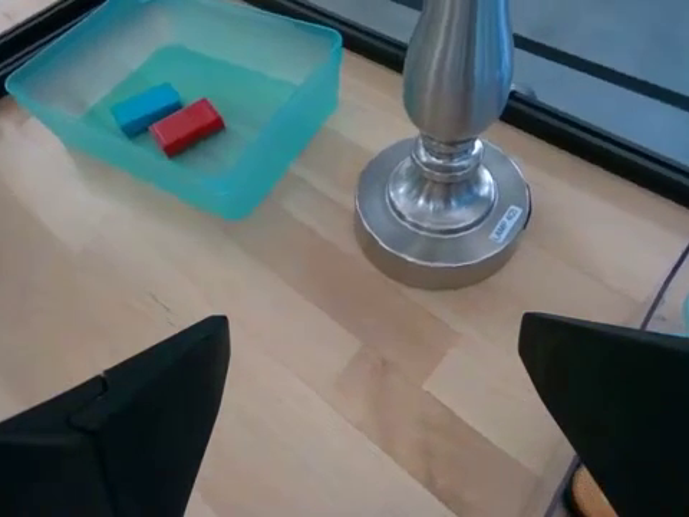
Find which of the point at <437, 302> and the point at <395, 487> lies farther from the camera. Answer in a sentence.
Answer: Between the point at <437, 302> and the point at <395, 487>, the more distant from the lens is the point at <437, 302>.
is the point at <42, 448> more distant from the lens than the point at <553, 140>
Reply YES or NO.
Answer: NO.
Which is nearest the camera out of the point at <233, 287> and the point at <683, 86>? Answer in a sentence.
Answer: The point at <233, 287> and the point at <683, 86> differ in depth, and the closer of them is the point at <233, 287>.
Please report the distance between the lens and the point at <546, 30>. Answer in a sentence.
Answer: The point at <546, 30> has a depth from the camera of 1785 millimetres.
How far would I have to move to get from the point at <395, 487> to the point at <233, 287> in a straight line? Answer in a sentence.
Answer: The 3D distance between the point at <395, 487> and the point at <233, 287> comes to 181 millimetres.
